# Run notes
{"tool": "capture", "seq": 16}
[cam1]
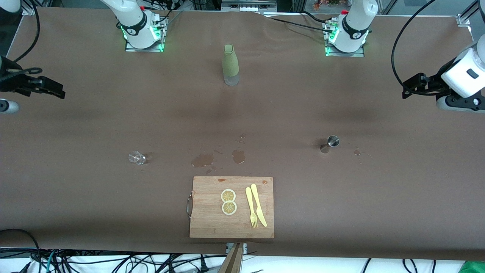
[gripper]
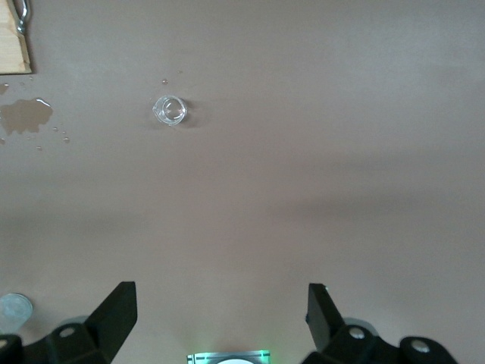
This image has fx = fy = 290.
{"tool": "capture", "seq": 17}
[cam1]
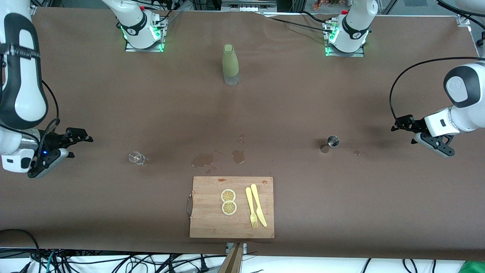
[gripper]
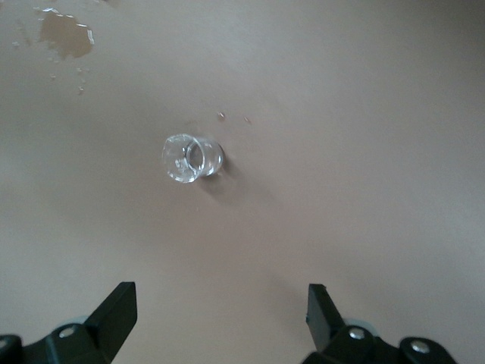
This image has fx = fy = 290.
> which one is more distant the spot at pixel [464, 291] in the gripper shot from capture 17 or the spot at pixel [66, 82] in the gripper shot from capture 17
spot at pixel [66, 82] in the gripper shot from capture 17
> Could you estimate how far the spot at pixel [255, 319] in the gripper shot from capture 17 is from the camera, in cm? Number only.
35.3
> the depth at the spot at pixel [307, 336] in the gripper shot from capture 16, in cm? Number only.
68.9
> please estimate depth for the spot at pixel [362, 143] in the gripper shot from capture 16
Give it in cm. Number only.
56.8
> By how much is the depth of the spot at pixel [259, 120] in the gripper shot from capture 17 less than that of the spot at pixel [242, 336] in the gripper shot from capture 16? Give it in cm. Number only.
35.3
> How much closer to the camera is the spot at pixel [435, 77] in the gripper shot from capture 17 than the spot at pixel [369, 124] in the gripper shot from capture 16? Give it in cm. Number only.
28.4
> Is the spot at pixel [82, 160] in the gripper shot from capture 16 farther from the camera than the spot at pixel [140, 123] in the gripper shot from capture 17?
Yep
